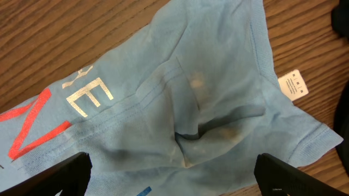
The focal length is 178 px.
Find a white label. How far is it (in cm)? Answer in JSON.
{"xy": [294, 85], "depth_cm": 17.0}
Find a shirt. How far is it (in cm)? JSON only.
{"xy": [185, 115], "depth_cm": 15.9}
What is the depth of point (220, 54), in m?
0.154
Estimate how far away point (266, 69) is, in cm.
16.5
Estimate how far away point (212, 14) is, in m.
0.149
